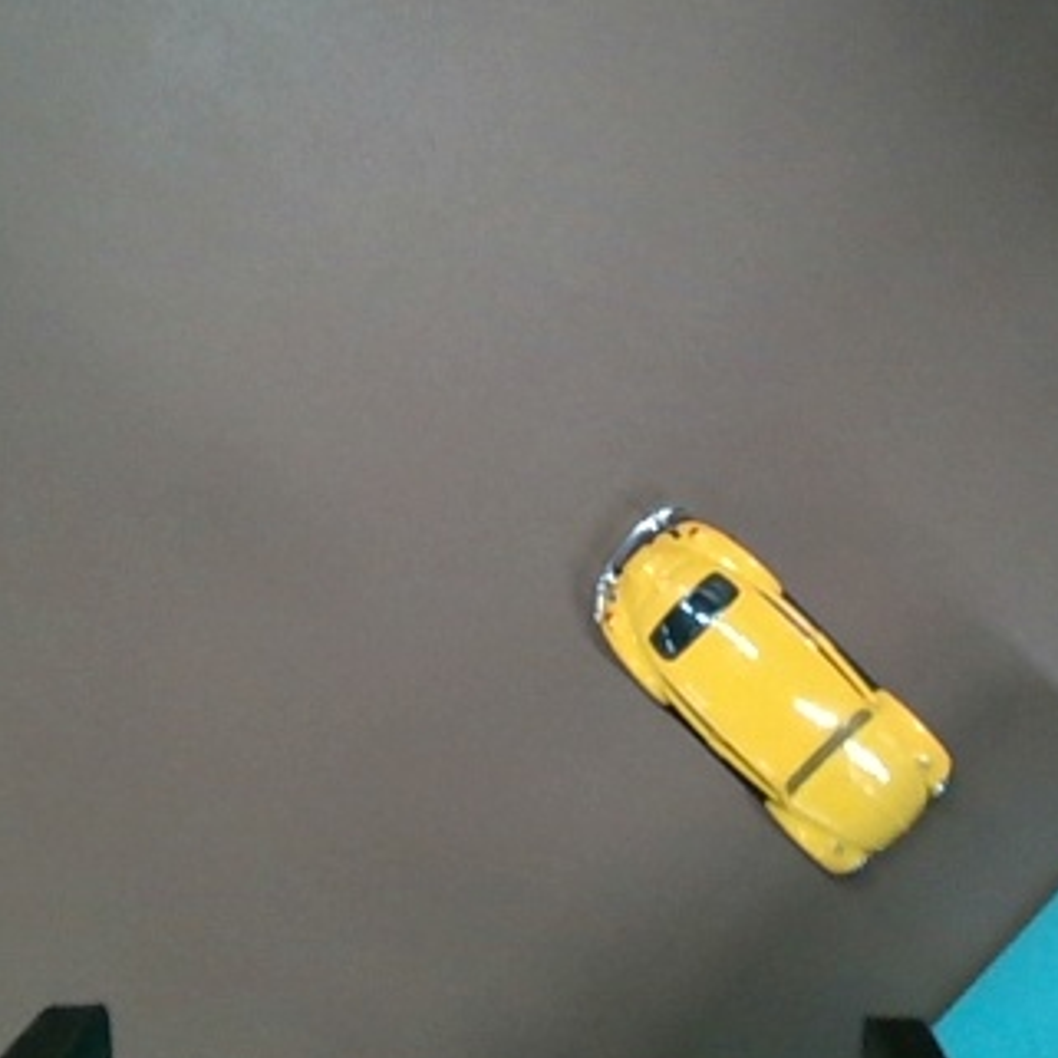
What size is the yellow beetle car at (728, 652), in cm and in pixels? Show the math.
Actual size ≈ 11.0 cm
Edge pixels: (620, 544), (904, 828)
Apparent size = sqrt((904 - 620)^2 + (828 - 544)^2) = 402 px
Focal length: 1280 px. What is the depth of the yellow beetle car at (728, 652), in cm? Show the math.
Depth = focal length * actual size / apparent size = 1280 * 11.0 / 402 = 35.0 cm
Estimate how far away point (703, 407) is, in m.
0.36
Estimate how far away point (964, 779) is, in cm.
36.8
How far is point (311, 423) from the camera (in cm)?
36.0
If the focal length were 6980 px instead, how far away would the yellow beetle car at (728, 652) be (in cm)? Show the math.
Depth = focal length * actual size / apparent size = 6980 * 11.0 / 402 = 191.0 cm
